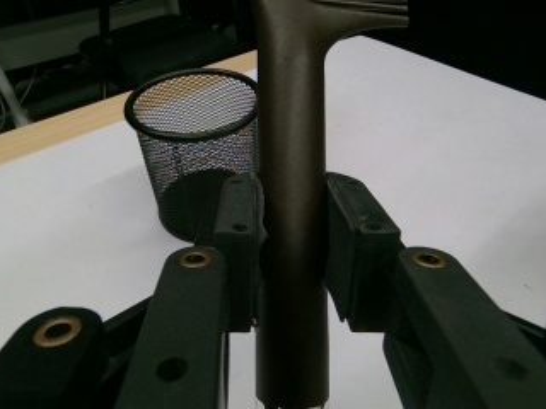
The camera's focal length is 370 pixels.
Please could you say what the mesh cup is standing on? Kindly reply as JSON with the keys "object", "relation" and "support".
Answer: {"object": "mesh cup", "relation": "on", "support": "white surface"}
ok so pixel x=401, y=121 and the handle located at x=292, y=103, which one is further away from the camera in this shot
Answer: pixel x=401, y=121
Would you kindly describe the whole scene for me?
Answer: A black two-jaw gripper is holding a dark, smooth, upright object above a white surface. A black mesh cup stands behind it, and the background beyond the table is dark.
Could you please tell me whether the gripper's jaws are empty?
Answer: No, they are not.
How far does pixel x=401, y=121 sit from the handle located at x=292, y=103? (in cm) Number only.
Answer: 35.3
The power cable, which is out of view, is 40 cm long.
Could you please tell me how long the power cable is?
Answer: The power cable is 40 cm long.
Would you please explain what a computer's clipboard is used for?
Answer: It temporarily holds copied or cut content so that it can be pasted elsewhere.
